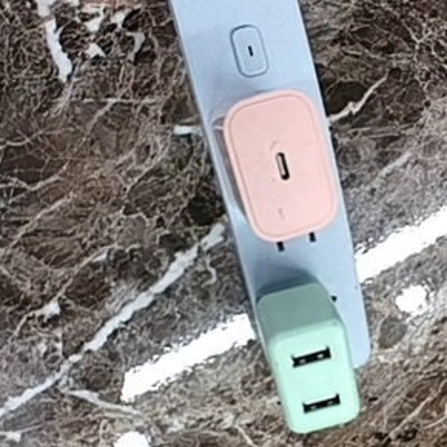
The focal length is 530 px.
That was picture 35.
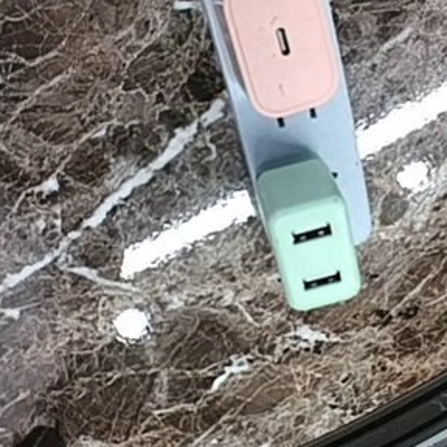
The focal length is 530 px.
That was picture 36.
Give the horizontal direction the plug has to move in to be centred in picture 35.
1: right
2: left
2: left
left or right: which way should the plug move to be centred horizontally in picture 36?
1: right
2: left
2: left
